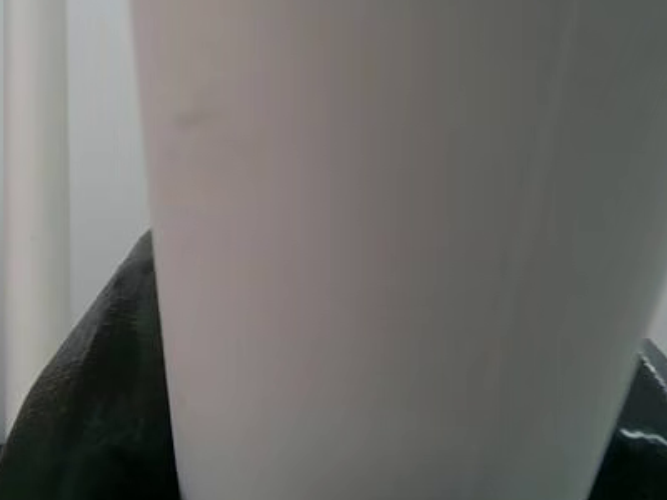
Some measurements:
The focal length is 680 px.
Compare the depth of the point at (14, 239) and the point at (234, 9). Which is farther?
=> That would be the point at (14, 239).
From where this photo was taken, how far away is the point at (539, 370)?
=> The camera is 6.3 cm from the point at (539, 370).
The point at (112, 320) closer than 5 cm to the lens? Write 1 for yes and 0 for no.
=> 0
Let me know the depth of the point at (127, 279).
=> Estimated at 6.9 cm.
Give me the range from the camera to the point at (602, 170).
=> About 5.6 cm from the camera.
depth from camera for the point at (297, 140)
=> It's 5.3 cm away.
